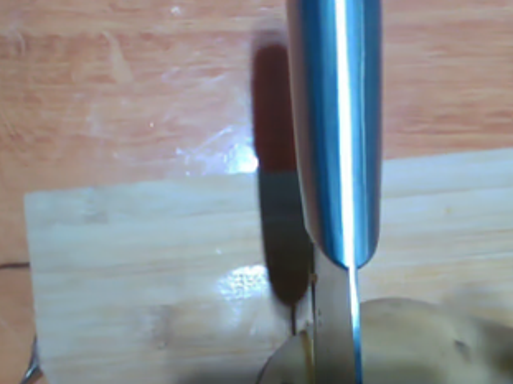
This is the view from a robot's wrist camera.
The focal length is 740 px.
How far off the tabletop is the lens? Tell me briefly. The lens's height over the tabletop is 340 millimeters.
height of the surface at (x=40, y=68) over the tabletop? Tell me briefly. Relative to the tabletop, the height of the surface at (x=40, y=68) is 0 millimeters.
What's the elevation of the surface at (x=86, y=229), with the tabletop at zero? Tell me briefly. The surface at (x=86, y=229) is 16 millimeters above the tabletop.
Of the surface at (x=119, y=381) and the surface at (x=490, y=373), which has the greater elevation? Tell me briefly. Of the surface at (x=119, y=381) and the surface at (x=490, y=373), the surface at (x=490, y=373) is higher.
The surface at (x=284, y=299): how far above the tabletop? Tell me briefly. Relative to the tabletop, the height of the surface at (x=284, y=299) is 16 millimeters.
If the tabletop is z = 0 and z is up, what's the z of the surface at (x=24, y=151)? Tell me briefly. The surface at (x=24, y=151) is 0 millimeters above the tabletop.
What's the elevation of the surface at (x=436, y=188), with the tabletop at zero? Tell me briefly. The surface at (x=436, y=188) is 16 millimeters above the tabletop.
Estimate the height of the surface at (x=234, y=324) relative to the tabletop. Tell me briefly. The surface at (x=234, y=324) is 16 millimeters above the tabletop.
